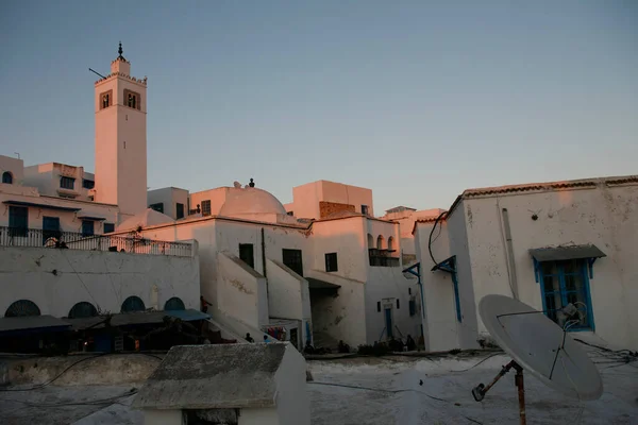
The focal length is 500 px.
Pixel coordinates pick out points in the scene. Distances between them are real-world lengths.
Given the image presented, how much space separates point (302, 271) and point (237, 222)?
542 centimetres

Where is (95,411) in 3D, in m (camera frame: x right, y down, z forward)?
(-3.07, 2.73, 6.80)

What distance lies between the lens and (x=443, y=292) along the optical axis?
53.6 feet

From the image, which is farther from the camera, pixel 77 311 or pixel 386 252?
pixel 386 252

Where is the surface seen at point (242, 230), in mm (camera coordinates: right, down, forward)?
(-3597, 830, 23484)

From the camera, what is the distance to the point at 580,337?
34.0ft

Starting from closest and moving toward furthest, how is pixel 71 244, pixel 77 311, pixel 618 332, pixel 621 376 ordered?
1. pixel 621 376
2. pixel 618 332
3. pixel 77 311
4. pixel 71 244

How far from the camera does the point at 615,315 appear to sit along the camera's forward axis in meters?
10.5

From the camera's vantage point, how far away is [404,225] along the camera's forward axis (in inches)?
1652

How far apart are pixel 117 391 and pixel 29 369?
7.27 feet

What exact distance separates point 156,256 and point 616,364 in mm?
15014

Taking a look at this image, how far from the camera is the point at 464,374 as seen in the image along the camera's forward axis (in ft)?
28.2

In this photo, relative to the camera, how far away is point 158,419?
14.0 ft

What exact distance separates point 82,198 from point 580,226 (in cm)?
3645

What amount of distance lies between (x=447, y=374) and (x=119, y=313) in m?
12.0

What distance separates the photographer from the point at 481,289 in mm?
10984

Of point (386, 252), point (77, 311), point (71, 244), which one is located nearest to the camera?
point (77, 311)

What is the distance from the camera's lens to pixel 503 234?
36.5ft

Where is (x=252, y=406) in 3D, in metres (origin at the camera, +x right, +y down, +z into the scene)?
(-0.54, 1.59, 4.05)

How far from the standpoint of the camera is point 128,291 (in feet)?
56.6

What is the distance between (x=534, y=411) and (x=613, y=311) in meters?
5.52

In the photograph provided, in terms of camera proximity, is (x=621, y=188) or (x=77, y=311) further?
(x=77, y=311)

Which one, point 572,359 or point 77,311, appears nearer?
point 572,359
